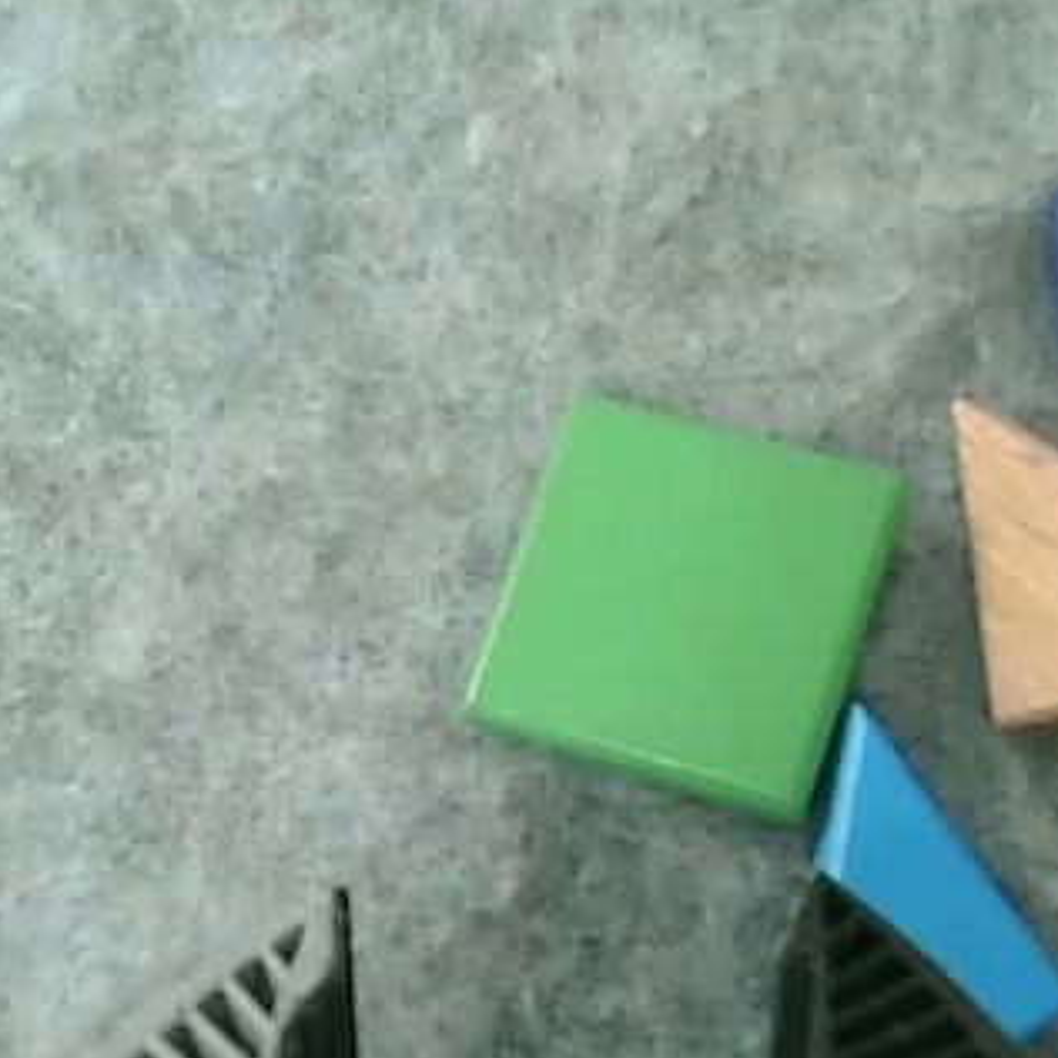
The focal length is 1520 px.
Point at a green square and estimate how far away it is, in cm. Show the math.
Position in the image: (701, 564)
Edge pixels: (524, 544), (855, 652)
Apparent size = √((855 − 524)² + (652 − 544)²) = 348 px
Real size ≈ 3.1 cm
Depth = focal length × real size / apparent size = 1520 × 3.1 / 348 = 13.5 cm
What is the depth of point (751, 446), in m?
0.138
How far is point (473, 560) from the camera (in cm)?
14.8
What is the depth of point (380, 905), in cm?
14.2
